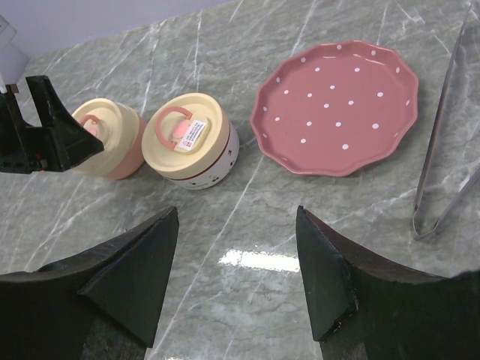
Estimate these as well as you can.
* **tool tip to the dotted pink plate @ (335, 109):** 0.27 metres
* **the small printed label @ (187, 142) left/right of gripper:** Left
